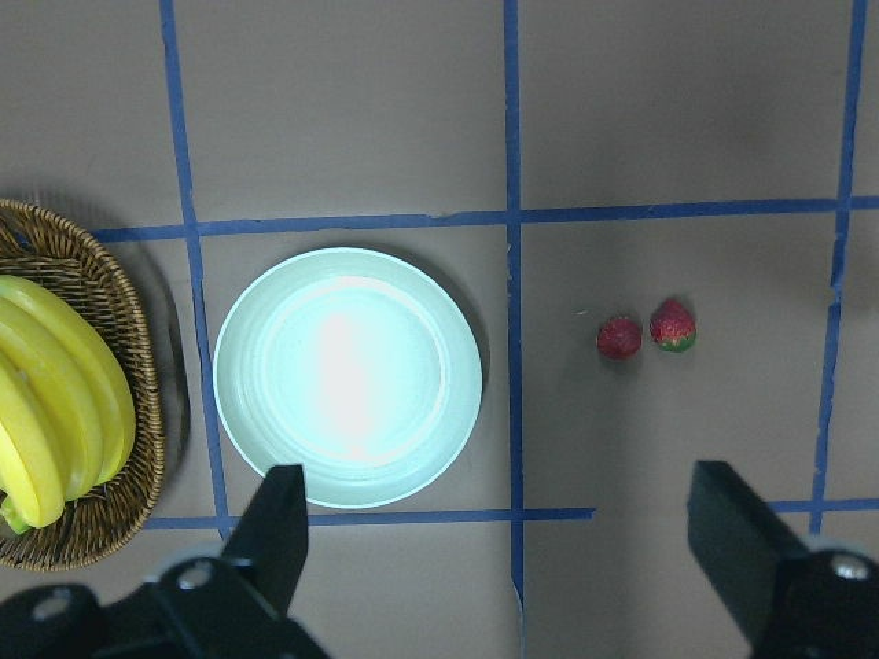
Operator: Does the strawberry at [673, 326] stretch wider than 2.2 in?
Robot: No.
